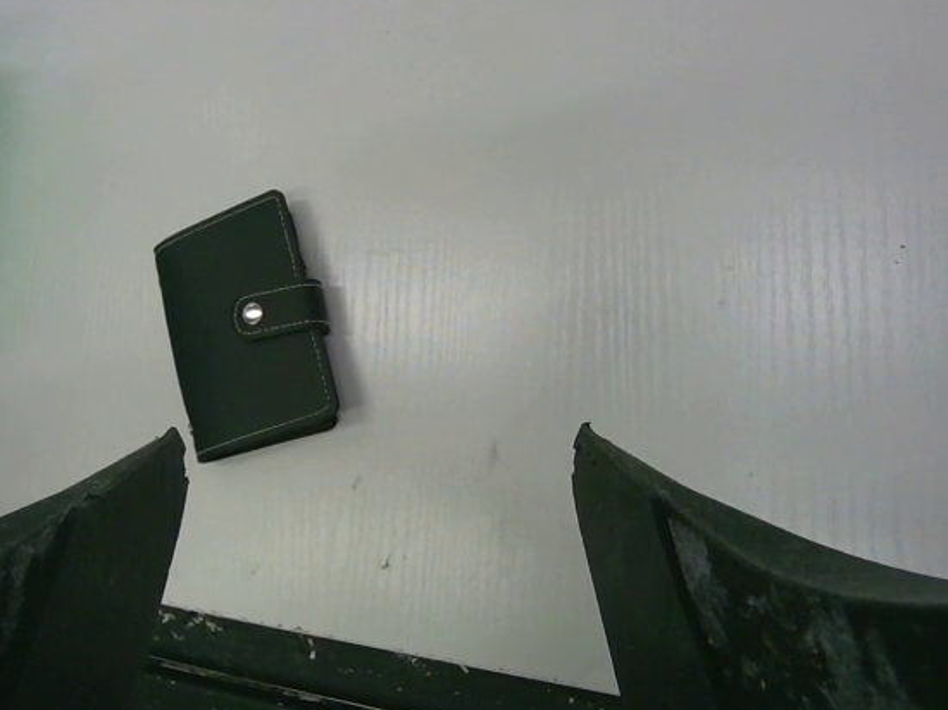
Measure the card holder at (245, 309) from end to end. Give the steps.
Real size ≈ 10.7 cm
Edges: (220, 212), (276, 441)
Size in the image = sqrt((276 - 220)^2 + (441 - 212)^2) = 236 px
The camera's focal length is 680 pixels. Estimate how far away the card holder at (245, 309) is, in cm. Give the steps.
Distance = focal length * real size / size in the image = 680 * 10.7 / 236 = 30.8 cm
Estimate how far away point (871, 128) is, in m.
0.225
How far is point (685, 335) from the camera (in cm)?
24.3
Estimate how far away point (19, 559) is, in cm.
8.5
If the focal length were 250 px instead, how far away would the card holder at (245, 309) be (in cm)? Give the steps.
Distance = focal length * real size / size in the image = 250 * 10.7 / 236 = 11.3 cm
